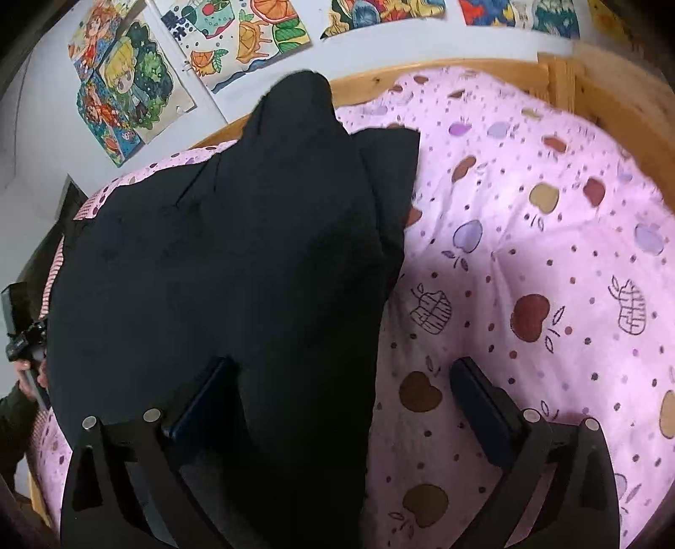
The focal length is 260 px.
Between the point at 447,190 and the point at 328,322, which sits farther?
the point at 447,190

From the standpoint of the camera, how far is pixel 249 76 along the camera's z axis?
0.383m

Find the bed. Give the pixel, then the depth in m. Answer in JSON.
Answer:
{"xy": [549, 254], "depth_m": 0.077}

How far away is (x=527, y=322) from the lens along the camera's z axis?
0.073 metres

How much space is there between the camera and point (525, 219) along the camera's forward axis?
89 mm

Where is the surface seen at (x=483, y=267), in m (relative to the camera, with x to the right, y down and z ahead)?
(0.058, -0.007, 0.093)

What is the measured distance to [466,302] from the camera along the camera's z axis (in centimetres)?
9.3

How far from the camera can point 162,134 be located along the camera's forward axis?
19.98 inches

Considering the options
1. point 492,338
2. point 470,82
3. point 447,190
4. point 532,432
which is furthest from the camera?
point 470,82

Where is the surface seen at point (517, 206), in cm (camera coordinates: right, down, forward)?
(8.1, -3.6, 9.4)

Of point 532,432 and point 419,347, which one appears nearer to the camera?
point 532,432

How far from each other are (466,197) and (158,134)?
786 mm

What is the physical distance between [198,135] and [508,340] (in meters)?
0.730

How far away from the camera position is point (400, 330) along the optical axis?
0.101 m

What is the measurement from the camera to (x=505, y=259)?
88 millimetres

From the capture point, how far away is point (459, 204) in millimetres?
114

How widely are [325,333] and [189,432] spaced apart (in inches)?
2.39

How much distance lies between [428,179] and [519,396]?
0.117 meters
